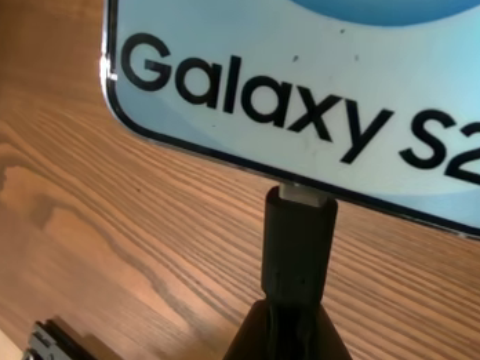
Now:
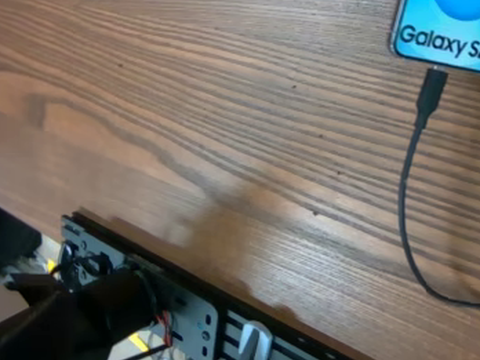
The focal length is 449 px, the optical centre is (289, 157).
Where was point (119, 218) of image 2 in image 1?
[94, 336]
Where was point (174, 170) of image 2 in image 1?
[165, 300]
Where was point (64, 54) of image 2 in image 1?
[87, 167]
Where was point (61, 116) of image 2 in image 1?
[66, 222]
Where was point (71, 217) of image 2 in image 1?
[44, 324]
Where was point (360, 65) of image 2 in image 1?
[360, 242]
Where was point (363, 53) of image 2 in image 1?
[364, 232]
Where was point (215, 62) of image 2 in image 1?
[229, 209]
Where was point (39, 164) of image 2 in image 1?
[27, 263]
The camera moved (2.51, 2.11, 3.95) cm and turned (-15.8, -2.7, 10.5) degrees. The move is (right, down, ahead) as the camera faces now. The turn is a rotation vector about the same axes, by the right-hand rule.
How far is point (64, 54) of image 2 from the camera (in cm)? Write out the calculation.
Same point in image 1: (87, 167)
Lens distortion: small
With the camera's turn undone = (87, 167) rotated by (15.8, 2.7, -10.5) degrees = (102, 78)
Parallax in x = 102 − 64 = 38 px
Pixels from centre = 102 − 289 = -187 px
Depth = (focal length × move right − pixels from centre × move ahead) ÷ parallax = (449 × 2.51 − (-187) × 3.95) ÷ 38 = (1126.99 − (-738.65)) ÷ 38 = 1865.64 ÷ 38 = 49.1 cm
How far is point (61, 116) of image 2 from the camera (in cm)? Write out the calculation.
Same point in image 1: (66, 222)
Lens distortion: small
With the camera's turn undone = (66, 222) rotated by (15.8, 2.7, -10.5) degrees = (98, 134)
Parallax in x = 98 − 61 = 37 px
Pixels from centre = 98 − 289 = -191 px
Depth = (focal length × move right − pixels from centre × move ahead) ÷ parallax = (449 × 2.51 − (-191) × 3.95) ÷ 37 = (1126.99 − (-754.45)) ÷ 37 = 1881.44 ÷ 37 = 50.8 cm
